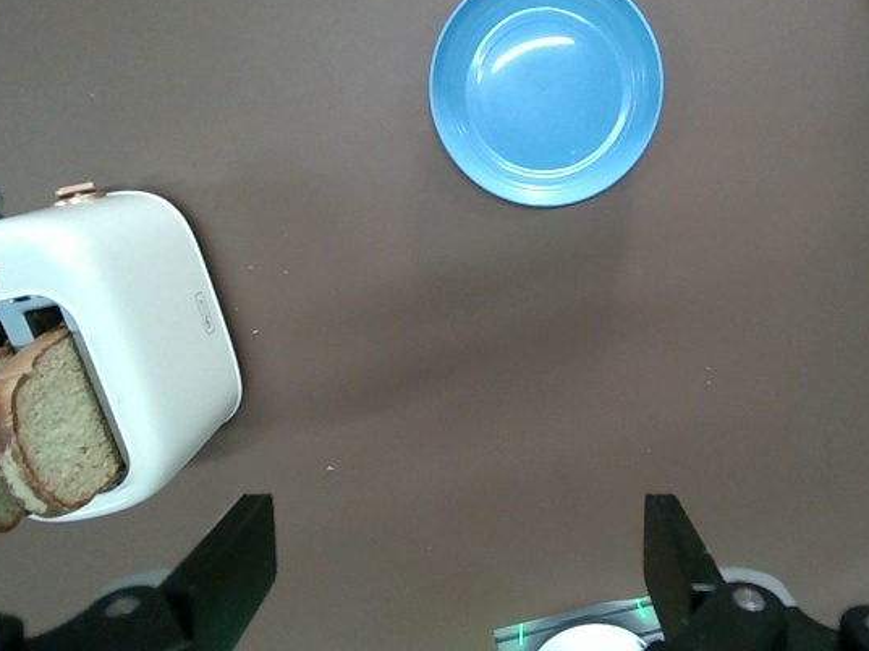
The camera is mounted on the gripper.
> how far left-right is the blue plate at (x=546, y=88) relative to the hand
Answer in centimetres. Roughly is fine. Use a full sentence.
Taken left-right from the claw, the blue plate at (x=546, y=88) is located 5 centimetres right.
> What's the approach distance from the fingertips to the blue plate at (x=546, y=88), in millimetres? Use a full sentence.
The blue plate at (x=546, y=88) lies ahead of the gripper tips, along the gripper axis, by 402 millimetres.
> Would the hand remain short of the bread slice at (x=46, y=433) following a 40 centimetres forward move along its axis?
No
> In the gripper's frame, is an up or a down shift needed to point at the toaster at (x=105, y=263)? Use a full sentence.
For pointing at the toaster at (x=105, y=263), the required vertical shift in the end effector's frame is up.
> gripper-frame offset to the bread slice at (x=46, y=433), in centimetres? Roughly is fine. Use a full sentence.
The TCP reaches the bread slice at (x=46, y=433) after a tool-frame translation of 27 centimetres left, 6 centimetres down and 22 centimetres forward.
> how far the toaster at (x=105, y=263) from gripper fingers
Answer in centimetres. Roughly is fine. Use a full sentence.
Measured at the fingertips, my distance to the toaster at (x=105, y=263) is 39 centimetres.
